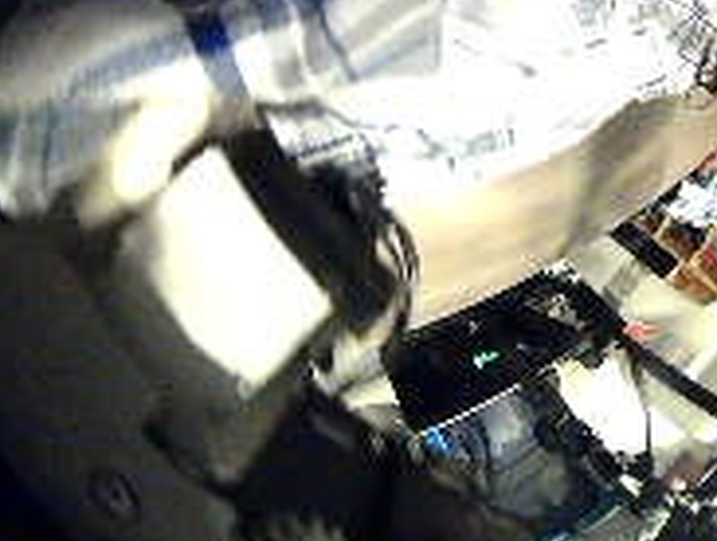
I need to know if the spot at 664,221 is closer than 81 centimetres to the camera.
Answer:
Nope
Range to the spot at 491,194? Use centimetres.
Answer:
That's 20.0 centimetres.
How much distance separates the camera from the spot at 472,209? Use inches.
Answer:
The spot at 472,209 sits about 8.2 inches away.
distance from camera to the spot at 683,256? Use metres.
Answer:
Close to 1.442 metres.
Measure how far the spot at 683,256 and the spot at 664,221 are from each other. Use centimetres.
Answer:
34.4 centimetres
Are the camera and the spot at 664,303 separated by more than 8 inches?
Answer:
Yep
